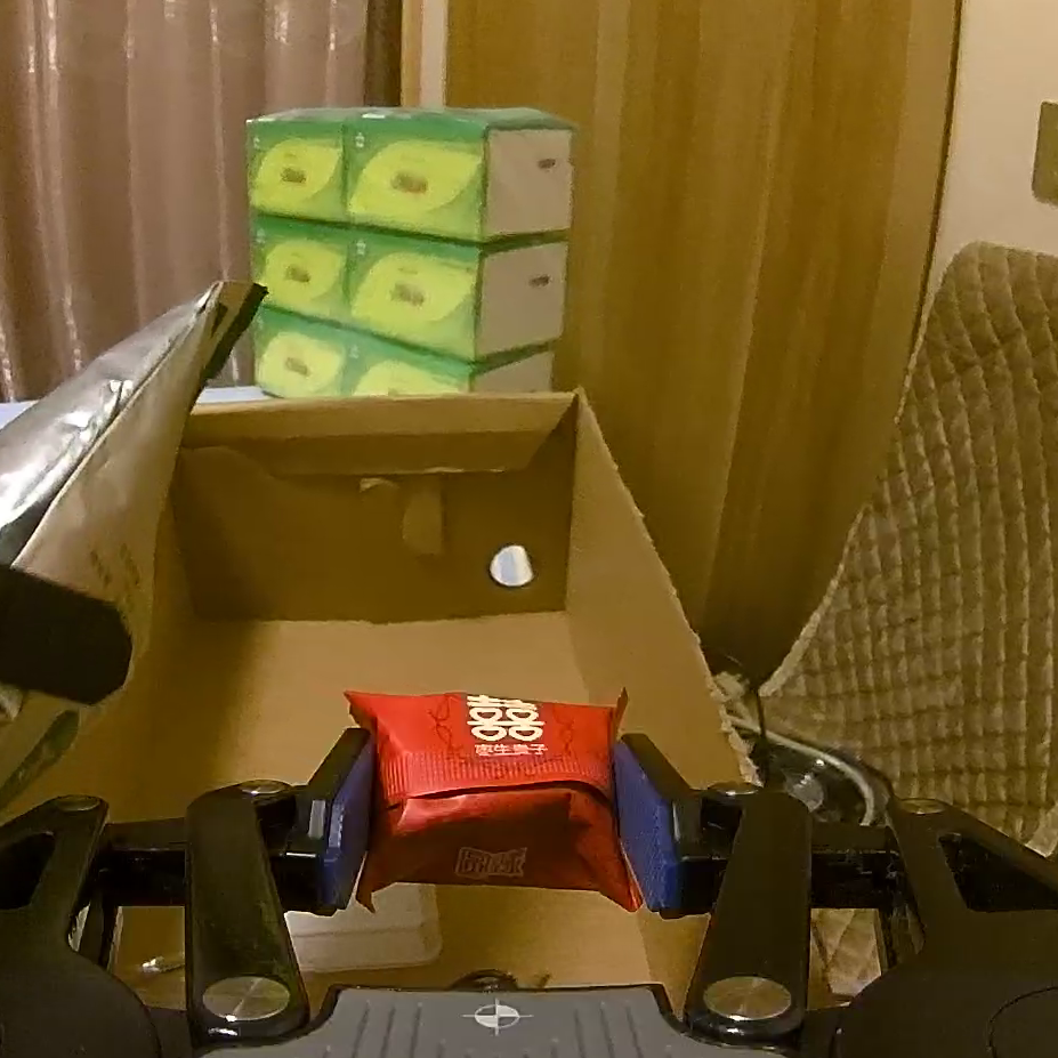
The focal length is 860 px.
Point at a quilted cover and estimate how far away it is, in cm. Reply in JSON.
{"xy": [1035, 535], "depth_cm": 56.3}
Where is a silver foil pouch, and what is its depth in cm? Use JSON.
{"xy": [42, 490], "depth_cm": 13.9}
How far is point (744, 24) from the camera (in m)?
0.631
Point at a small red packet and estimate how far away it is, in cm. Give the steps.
Location: (499, 786)
Opposite edges: (493, 885), (495, 698)
Size in pixels = sqrt((495 - 493)^2 + (885 - 698)^2) = 187 px
Physical size: about 3.0 cm
Distance = focal length * physical size / size in pixels = 860 * 3.0 / 187 = 13.8 cm
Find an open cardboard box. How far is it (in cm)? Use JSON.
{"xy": [636, 547], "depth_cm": 29.8}
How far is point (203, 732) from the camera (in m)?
0.380
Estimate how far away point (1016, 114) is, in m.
0.596
